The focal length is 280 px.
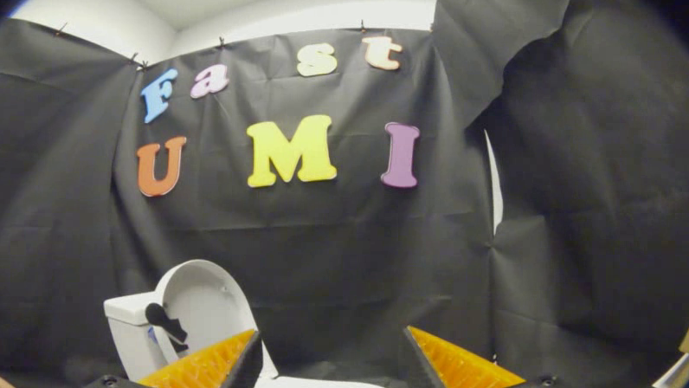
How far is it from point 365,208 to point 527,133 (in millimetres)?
696

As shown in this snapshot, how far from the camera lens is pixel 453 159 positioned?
1069mm

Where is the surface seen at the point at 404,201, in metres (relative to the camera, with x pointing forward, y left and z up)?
(1.123, -0.245, -0.031)

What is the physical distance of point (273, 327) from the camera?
3.607 ft

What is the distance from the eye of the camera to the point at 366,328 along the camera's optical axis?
1.079 m

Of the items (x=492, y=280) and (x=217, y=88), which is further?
(x=217, y=88)

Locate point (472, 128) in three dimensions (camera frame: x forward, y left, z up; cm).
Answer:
(102.1, -51.4, 31.6)

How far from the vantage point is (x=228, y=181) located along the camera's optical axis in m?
1.158

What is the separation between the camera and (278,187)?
3.758 feet

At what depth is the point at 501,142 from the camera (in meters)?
0.849

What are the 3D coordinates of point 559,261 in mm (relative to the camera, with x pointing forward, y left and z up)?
(570, -593, -189)

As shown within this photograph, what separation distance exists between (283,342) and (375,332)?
0.430 metres

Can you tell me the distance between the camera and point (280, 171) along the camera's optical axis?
115.0 centimetres

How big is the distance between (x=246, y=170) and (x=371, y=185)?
542 millimetres

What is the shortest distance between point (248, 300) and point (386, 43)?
1590mm

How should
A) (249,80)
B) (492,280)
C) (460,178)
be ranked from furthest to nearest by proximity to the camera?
(249,80), (460,178), (492,280)

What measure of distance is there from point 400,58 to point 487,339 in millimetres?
1522

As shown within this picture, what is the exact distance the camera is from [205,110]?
4.001ft

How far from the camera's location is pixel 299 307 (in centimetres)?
110.8

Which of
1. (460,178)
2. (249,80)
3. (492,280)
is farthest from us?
(249,80)

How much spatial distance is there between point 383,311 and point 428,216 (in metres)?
0.499

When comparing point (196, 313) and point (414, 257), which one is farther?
point (414, 257)
